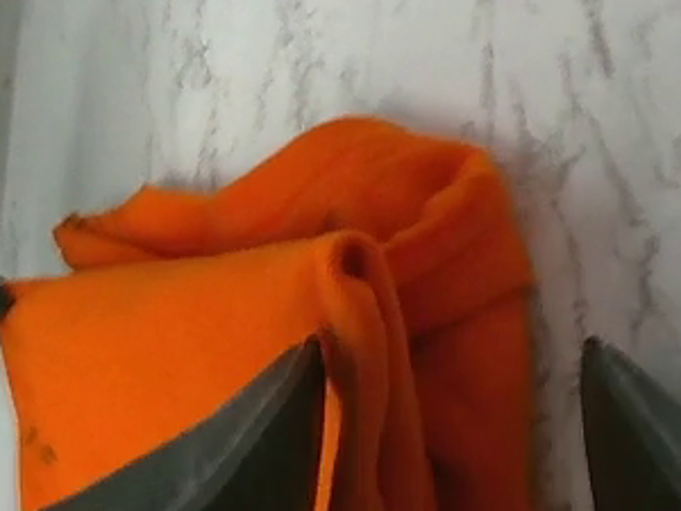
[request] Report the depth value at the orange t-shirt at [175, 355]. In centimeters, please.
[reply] The z-distance from the camera to the orange t-shirt at [175, 355] is 21 centimeters.
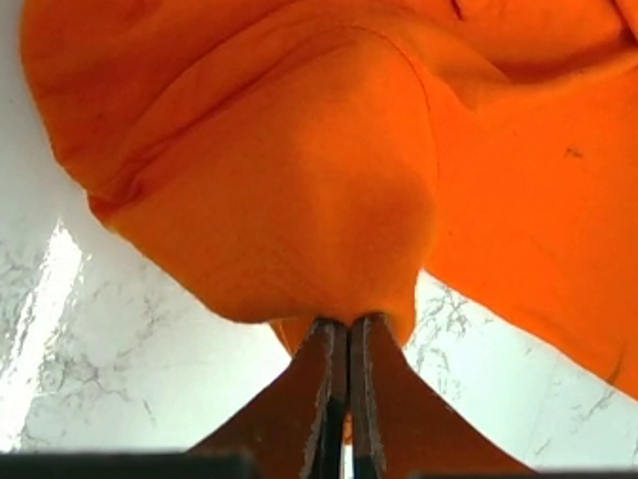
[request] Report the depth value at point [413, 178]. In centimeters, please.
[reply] The z-distance from the camera to point [413, 178] is 19 centimeters.
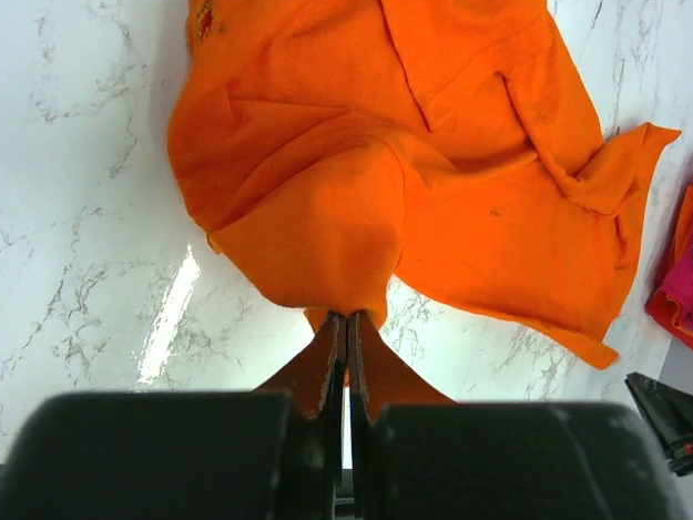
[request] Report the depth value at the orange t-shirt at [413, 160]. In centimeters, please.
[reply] The z-distance from the camera to the orange t-shirt at [413, 160] is 28 centimeters.
